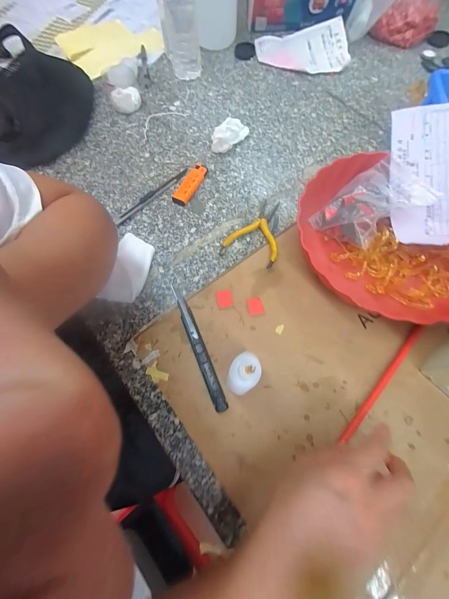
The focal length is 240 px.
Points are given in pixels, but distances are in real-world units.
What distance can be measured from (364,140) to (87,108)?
1.670 ft

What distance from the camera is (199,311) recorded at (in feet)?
1.002

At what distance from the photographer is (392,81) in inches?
19.44

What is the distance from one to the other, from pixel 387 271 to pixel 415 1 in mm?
618

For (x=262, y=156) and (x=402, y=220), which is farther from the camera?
(x=262, y=156)

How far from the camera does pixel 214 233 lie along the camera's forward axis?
1.172 ft

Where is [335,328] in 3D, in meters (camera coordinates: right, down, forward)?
(0.139, 0.037, 0.302)

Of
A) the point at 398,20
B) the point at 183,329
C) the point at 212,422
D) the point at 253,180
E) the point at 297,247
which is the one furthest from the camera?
the point at 398,20

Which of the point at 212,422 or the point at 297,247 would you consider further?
the point at 297,247

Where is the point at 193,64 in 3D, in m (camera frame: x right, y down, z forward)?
(-0.061, -0.466, 0.476)

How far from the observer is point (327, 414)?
0.265 metres

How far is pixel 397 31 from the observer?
511 mm

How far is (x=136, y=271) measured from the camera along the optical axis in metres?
0.326

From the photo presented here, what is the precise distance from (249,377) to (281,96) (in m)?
0.541

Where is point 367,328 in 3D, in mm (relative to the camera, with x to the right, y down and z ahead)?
(179, 37, 301)

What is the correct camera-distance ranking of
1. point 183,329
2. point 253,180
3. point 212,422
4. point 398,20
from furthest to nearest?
point 398,20
point 253,180
point 183,329
point 212,422

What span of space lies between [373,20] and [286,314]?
0.680 m

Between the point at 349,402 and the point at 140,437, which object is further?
the point at 140,437

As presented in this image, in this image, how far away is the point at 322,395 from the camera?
0.273 m

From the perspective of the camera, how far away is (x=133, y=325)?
308 millimetres

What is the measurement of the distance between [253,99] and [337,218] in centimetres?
33.2

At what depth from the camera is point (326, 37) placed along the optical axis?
510mm

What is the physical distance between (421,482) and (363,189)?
0.343m
